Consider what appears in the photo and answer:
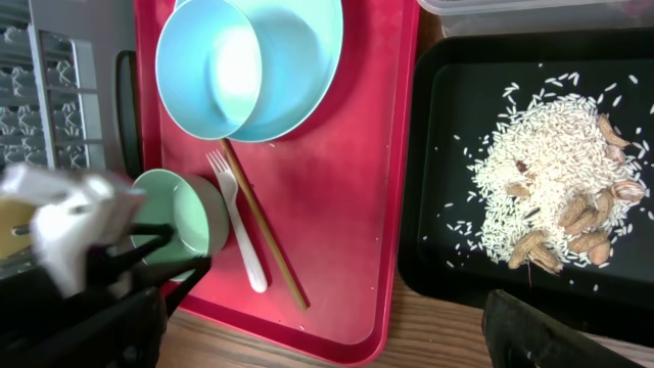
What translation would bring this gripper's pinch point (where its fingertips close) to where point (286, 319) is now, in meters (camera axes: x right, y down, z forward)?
(-0.040, 0.113, 0.265)

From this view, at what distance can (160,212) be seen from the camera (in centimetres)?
38.4

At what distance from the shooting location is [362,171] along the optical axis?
11.73 inches

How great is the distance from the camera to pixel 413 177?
260mm

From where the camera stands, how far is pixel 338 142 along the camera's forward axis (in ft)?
0.991

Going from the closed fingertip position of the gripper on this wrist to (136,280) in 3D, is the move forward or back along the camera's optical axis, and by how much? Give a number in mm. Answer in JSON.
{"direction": "forward", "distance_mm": 140}

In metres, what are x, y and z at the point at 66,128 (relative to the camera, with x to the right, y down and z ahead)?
(-0.255, -0.054, 0.326)

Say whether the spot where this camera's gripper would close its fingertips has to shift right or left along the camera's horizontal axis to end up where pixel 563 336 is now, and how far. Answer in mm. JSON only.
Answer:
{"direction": "right", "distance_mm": 48}

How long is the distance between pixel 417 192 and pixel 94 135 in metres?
0.333

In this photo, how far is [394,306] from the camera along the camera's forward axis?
1.011 ft

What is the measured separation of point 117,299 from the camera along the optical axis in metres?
0.224

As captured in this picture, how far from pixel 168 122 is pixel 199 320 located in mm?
246

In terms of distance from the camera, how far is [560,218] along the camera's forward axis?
0.770ft

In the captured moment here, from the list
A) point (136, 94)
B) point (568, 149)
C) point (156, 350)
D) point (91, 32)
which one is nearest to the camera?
point (156, 350)

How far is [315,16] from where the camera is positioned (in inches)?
11.20

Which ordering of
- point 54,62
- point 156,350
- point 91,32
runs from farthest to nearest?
point 91,32
point 54,62
point 156,350

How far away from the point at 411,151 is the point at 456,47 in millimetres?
78

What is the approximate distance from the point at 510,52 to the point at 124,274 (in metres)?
0.316

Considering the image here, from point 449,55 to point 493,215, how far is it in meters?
0.127

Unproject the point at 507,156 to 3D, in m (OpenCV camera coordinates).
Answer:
(0.137, -0.020, 0.246)

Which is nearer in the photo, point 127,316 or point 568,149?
point 127,316

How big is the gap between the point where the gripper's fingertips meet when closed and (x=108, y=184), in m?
0.179

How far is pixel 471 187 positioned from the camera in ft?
0.863

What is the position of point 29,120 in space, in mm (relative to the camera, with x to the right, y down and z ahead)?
(-404, -86, 450)

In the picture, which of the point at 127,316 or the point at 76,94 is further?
the point at 76,94

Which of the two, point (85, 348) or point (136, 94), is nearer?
point (85, 348)

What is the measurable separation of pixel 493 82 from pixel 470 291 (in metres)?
0.161
